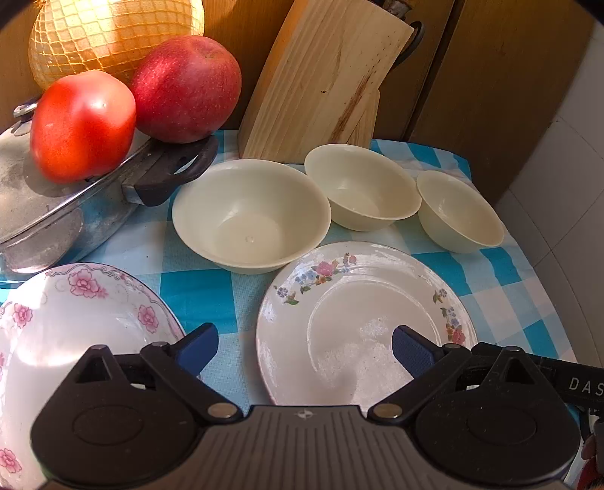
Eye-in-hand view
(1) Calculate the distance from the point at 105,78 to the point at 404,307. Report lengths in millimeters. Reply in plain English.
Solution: distance from the point at 105,78 to the point at 404,307 is roughly 257 mm
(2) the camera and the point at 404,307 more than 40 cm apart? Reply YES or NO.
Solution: NO
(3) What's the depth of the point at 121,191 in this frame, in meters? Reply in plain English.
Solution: From the lens, the point at 121,191 is about 0.162 m away.
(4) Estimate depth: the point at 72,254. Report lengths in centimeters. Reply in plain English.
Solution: The point at 72,254 is at a depth of 15.5 cm.
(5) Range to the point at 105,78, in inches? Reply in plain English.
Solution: Looking through the camera, the point at 105,78 is about 3.9 in away.
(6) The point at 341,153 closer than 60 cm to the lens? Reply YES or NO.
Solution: YES
